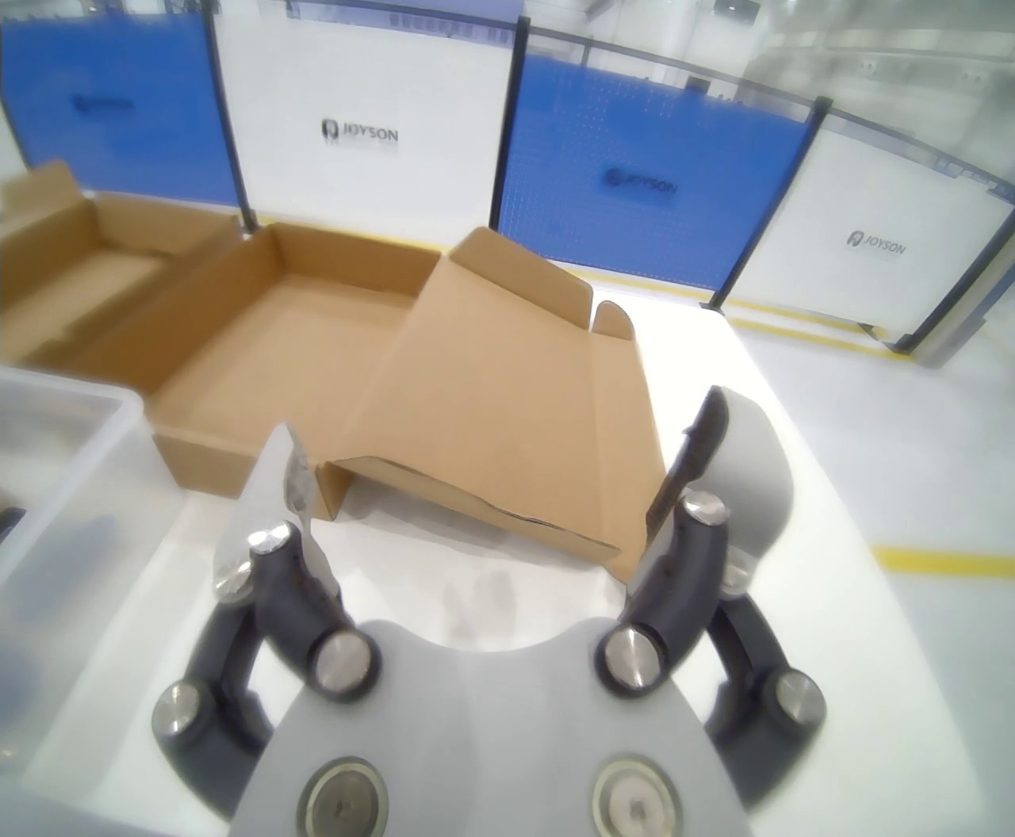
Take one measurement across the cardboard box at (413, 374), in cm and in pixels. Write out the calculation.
True span ≈ 48.8 cm
Endpoints: (132, 315), (654, 425)
Apparent span = sqrt((654 - 132)^2 + (425 - 315)^2) = 533 px
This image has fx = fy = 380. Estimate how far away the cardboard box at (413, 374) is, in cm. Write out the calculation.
Depth = focal length * true span / apparent span = 380 * 48.8 / 533 = 34.8 cm
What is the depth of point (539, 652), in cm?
6.0
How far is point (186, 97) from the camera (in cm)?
189.1
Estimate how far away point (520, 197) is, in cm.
214.4
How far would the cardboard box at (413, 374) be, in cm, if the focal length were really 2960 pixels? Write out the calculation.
Depth = focal length * true span / apparent span = 2960 * 48.8 / 533 = 271.0 cm
